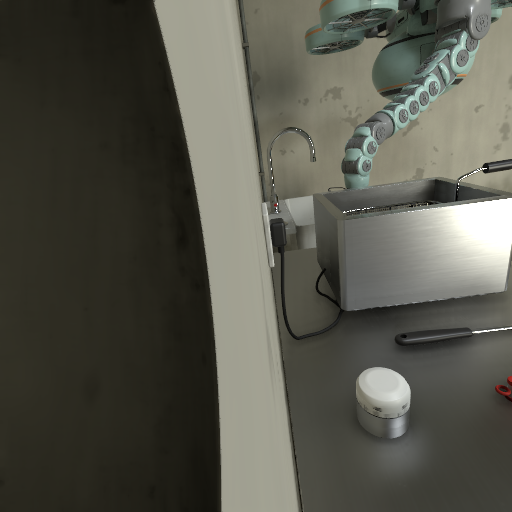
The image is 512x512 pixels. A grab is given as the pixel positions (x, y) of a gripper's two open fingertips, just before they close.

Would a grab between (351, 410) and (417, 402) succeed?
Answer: Yes

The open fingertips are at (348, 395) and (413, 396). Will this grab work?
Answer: Yes

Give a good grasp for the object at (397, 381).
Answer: [[347, 396], [420, 408]]

